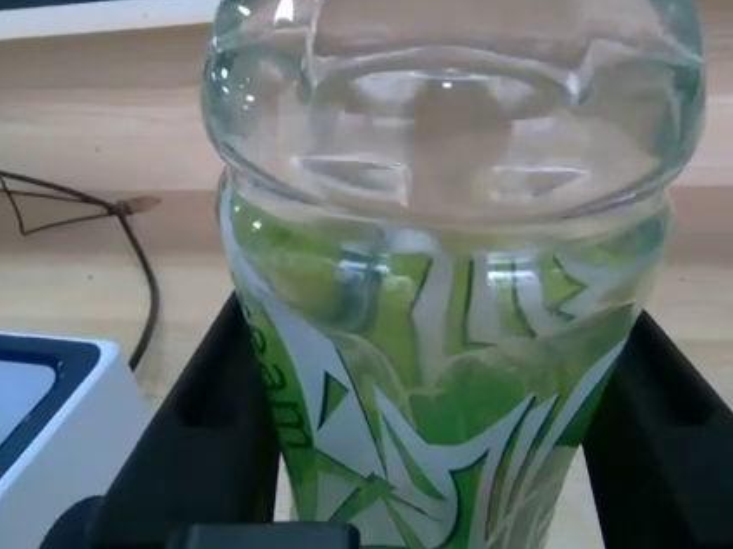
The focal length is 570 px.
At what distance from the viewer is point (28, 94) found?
0.571 meters

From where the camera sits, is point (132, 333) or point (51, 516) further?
point (132, 333)

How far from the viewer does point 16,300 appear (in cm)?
41.5

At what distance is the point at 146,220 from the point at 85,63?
0.161 meters

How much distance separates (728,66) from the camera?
16.18 inches

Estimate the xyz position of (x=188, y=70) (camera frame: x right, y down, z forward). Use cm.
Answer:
(-16.2, -18.5, 52.1)

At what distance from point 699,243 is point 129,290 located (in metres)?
0.398

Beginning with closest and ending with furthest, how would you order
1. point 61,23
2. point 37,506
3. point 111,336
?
point 37,506 → point 111,336 → point 61,23

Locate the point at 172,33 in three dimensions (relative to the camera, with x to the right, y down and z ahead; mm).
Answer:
(-170, -211, 503)

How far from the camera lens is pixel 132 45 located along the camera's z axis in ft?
1.702

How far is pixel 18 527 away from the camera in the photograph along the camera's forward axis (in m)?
0.174

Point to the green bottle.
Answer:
[439,227]

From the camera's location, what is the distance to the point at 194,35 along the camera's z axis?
0.500 metres

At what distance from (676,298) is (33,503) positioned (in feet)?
1.082

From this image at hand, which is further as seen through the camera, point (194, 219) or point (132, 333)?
point (194, 219)

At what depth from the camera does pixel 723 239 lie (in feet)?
1.254

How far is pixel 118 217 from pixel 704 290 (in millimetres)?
488

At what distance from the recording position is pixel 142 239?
0.486 metres
